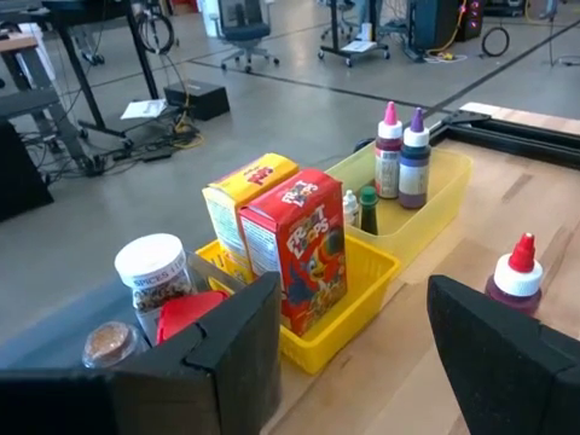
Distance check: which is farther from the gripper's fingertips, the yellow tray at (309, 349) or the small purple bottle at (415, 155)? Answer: small purple bottle
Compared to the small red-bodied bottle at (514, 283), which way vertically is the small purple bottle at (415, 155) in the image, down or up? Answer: up
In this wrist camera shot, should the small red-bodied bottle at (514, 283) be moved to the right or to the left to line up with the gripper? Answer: left
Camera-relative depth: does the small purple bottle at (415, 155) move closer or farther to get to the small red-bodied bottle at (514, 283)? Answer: closer
